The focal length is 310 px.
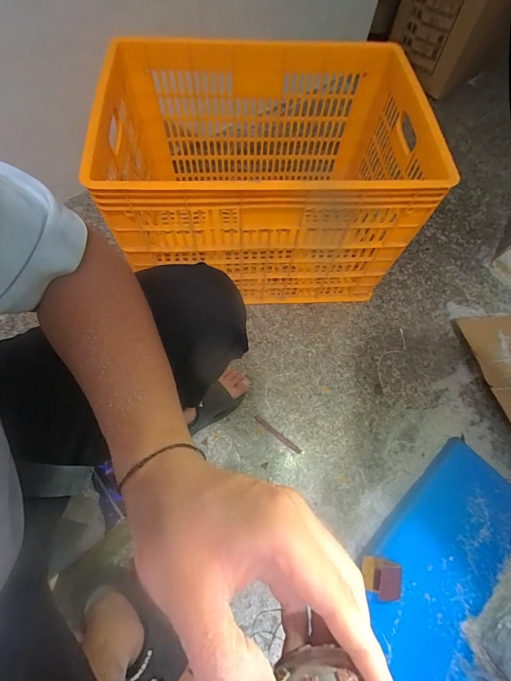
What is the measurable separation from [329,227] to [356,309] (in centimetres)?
33.3

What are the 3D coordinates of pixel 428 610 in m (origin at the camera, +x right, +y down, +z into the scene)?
(0.340, 0.530, 0.600)

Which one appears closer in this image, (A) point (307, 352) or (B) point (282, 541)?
(B) point (282, 541)

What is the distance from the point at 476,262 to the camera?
0.986 metres

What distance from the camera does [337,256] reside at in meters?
0.721

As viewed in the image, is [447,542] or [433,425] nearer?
[447,542]

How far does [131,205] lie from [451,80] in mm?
1519

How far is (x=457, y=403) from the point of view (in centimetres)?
80.5

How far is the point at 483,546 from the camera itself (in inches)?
25.30

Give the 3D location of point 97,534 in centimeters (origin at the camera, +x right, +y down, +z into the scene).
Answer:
(-23.2, 28.5, 45.0)

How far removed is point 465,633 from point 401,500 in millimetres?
236

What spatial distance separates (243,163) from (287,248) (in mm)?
512

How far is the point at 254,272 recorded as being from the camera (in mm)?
758

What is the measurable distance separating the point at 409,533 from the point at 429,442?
0.222 meters

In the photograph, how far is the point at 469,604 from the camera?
605 millimetres

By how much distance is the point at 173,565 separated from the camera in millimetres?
135

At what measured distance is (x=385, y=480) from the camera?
2.389 feet

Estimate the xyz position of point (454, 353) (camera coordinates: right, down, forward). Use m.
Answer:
(0.559, 0.037, 0.860)

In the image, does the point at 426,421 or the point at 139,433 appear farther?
the point at 426,421

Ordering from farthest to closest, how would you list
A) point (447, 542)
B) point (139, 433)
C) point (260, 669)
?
point (447, 542) → point (139, 433) → point (260, 669)

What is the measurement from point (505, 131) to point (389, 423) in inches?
52.54

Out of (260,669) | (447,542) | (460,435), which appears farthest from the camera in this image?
(460,435)

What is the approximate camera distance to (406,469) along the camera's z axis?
0.740 meters
